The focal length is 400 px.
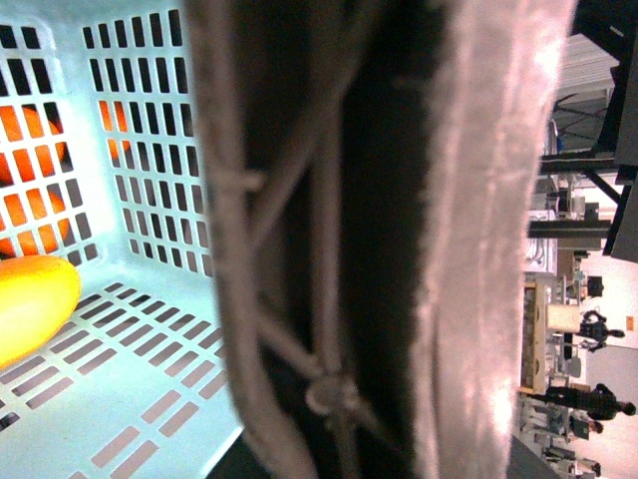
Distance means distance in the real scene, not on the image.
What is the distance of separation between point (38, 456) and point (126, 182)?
20.1cm

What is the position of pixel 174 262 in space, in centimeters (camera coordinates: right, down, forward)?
(-12.4, 1.6, 34.4)

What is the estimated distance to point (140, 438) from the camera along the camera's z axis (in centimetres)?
21.7

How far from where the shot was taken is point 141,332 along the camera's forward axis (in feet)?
0.953

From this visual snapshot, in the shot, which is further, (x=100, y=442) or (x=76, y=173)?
(x=76, y=173)

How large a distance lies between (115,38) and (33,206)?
133 mm

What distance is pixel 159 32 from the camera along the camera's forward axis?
0.260 metres

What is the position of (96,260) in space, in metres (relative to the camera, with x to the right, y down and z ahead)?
(-0.189, 0.014, 0.337)

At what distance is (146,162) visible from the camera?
1.020 ft

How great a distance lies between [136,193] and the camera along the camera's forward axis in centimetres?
32.9

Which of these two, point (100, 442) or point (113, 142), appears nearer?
point (100, 442)

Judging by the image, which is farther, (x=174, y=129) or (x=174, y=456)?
(x=174, y=129)

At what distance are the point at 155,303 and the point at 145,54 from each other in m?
0.183

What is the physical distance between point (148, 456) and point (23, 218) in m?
0.193

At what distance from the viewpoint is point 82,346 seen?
278mm

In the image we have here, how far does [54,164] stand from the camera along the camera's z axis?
290 millimetres

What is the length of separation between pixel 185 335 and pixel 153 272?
3.33 inches

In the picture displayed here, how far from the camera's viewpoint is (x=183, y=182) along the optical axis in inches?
11.79

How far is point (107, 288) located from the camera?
0.329m

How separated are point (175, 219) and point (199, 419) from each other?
0.159m

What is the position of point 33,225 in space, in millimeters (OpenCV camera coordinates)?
(-205, -14, 284)
